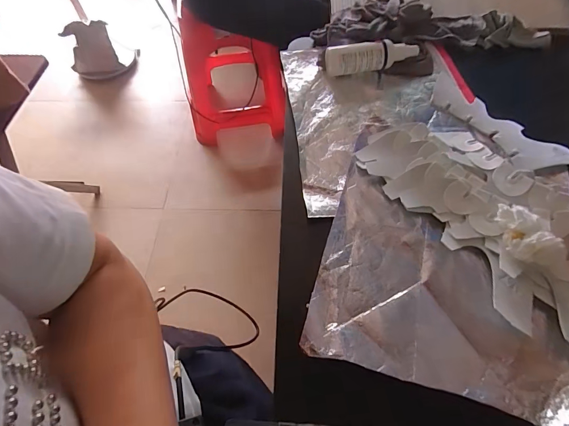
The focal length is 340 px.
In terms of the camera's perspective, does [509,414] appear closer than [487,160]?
Yes

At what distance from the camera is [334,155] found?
417 millimetres

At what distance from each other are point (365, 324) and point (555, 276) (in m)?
0.183

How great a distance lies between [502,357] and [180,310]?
0.429 m

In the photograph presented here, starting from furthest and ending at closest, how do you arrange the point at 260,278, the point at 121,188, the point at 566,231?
the point at 121,188
the point at 260,278
the point at 566,231

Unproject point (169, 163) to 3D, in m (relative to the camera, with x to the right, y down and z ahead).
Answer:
(-0.452, -0.196, 1.337)

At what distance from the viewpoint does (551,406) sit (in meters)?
0.269

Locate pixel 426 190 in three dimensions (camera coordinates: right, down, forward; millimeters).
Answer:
(153, -24, 364)

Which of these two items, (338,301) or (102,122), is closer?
(338,301)

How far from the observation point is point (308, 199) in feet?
1.238

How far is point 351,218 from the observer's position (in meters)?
0.362

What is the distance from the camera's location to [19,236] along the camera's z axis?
195mm

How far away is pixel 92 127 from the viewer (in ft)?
4.717

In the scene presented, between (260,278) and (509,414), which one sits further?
(260,278)

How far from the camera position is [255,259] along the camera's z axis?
1.138 metres

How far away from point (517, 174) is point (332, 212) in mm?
190

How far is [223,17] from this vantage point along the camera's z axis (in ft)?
3.438

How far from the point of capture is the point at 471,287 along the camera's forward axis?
32.4 centimetres

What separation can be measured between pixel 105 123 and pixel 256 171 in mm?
718

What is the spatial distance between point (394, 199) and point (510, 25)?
36.6 centimetres

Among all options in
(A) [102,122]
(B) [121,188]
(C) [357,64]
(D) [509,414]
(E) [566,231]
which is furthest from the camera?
(A) [102,122]

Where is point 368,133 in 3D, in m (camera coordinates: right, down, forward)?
(0.106, -0.100, 0.427)

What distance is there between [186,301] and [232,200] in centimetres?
72.9
